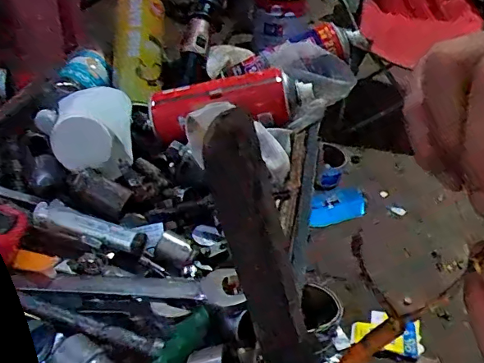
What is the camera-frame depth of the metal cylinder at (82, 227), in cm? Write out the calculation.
Edge pixels: (34, 208), (143, 250)
Real size parallel to the image plane ~ 10.7 cm
Size in pixels = sqrt((143 - 34)**2 + (250 - 208)**2) = 117 px
Focal length ~ 460 px
Depth = focal length * real size / size in pixels = 460 * 10.7 / 117 = 42.1 cm
